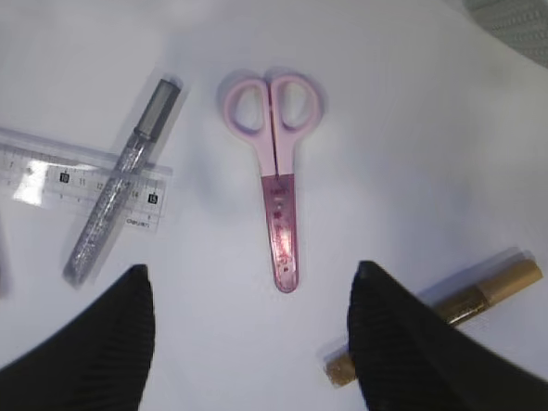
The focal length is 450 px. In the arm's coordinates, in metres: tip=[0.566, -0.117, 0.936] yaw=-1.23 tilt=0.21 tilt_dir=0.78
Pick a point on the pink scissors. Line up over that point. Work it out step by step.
Pink scissors: at (274, 165)
Going straight down, the gripper lands at: (266, 168)
Gap right in the image ≈ 0.005 m
Gap up in the image ≈ 0.001 m
Image right, in the arm's axes = (cos(yaw), sin(yaw)) = (cos(-1.23), sin(-1.23)) = (0.334, -0.942)
Image up, in the arm's axes = (-sin(yaw), cos(yaw)) = (0.942, 0.334)
Move = gap right * image right + gap up * image up = 0.005 * (0.334, -0.942) + 0.001 * (0.942, 0.334) = (0.003, -0.004) m
Target = tip + move = (0.566, -0.117) + (0.003, -0.004) = (0.569, -0.121) m
Length of the move = sqrt(0.003^2 + (-0.004)^2) = 0.005 m
Already lined up (within 0.02 m)? 0.005 < 0.02, so yes
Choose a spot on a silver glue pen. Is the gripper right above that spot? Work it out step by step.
Silver glue pen: at (120, 184)
Going straight down, the gripper lands at: (266, 168)
Gap right in the image ≈ -0.081 m
Gap up in the image ≈ -0.010 m
Image right, in the arm's axes = (cos(yaw), sin(yaw)) = (cos(-1.23), sin(-1.23)) = (0.334, -0.942)
Image up, in the arm's axes = (-sin(yaw), cos(yaw)) = (0.942, 0.334)
Move = gap right * image right + gap up * image up = -0.081 * (0.334, -0.942) + (-0.010) * (0.942, 0.334) = (-0.036, 0.073) m
Target = tip + move = (0.566, -0.117) + (-0.036, 0.073) = (0.530, -0.044) m
Length of the move = sqrt((-0.036)^2 + 0.073^2) = 0.081 m
Lined up (within 0.02 m)? 0.081 >= 0.02, so no
